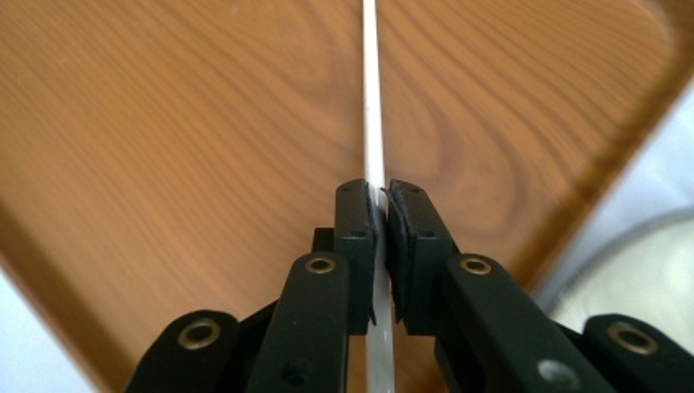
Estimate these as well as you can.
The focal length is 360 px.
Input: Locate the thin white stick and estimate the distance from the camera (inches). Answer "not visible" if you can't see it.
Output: <372, 99>, 5 inches
